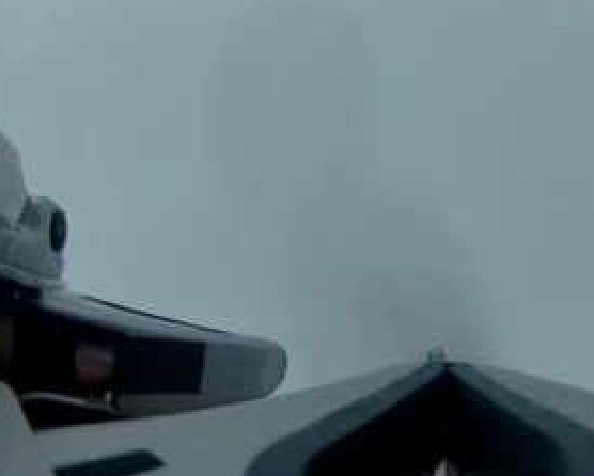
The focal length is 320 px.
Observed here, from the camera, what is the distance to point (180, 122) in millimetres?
439

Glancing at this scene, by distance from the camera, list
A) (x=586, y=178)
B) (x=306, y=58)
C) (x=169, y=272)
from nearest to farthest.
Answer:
(x=586, y=178)
(x=306, y=58)
(x=169, y=272)

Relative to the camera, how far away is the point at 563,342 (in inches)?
11.30

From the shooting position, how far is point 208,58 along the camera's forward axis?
0.43 m

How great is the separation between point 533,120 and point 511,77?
0.06 meters

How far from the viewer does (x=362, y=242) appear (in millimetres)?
363

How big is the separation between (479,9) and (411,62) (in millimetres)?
132

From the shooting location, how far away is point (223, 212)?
0.42m

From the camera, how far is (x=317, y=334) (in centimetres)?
38.0

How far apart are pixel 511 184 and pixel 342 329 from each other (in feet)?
0.85

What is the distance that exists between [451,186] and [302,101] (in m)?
0.21

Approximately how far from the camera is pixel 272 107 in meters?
0.40

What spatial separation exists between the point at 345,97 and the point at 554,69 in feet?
0.92

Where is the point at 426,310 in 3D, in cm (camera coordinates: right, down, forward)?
(13.7, 8.5, 34.1)

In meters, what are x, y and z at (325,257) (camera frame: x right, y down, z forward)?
(0.031, 0.022, 0.376)

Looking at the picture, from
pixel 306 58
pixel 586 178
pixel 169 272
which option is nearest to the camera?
pixel 586 178

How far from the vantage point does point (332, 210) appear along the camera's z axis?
0.37 m

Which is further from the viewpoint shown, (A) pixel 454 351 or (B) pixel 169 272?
(B) pixel 169 272

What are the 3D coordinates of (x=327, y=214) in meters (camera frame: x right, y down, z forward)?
(0.034, -0.026, 0.376)

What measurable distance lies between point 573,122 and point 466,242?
0.21 m

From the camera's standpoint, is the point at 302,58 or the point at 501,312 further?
the point at 302,58

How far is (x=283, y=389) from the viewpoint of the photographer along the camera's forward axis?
392 mm
